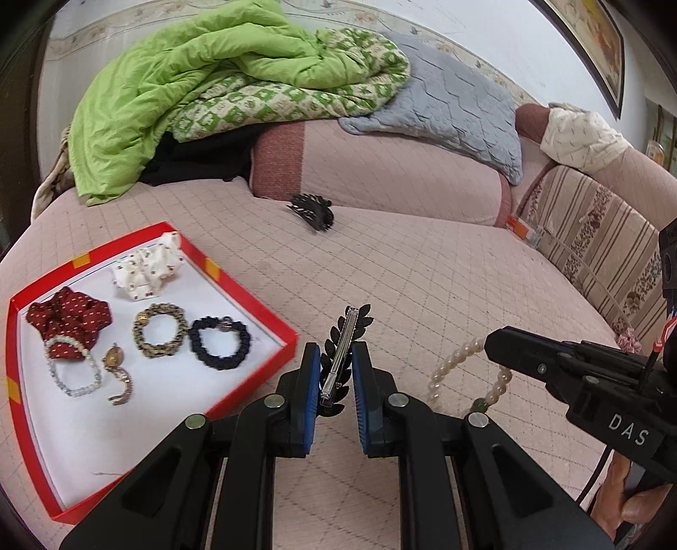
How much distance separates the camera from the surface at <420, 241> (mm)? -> Its depth is about 475 millimetres.
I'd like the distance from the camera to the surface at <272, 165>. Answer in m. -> 0.497 metres, roughly.
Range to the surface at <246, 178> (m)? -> Looks like 0.549 metres.
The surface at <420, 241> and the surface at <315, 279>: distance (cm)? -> roughly 25.2 centimetres
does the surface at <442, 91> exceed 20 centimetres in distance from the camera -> yes
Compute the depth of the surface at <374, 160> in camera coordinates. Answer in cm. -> About 53.6 centimetres.
